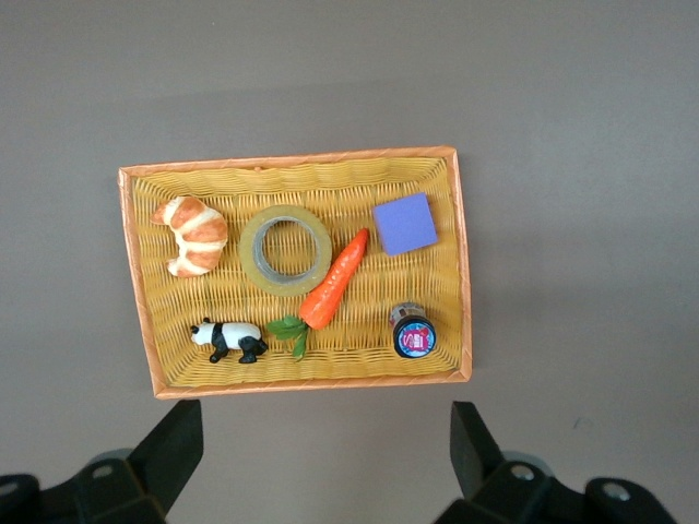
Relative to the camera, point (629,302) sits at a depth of fifty-seven centimetres.
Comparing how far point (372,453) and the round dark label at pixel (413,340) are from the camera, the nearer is the round dark label at pixel (413,340).
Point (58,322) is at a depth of fifty-seven centimetres.
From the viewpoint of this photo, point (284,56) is fifty-three centimetres away.
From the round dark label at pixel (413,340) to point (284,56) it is thirty-eight centimetres.
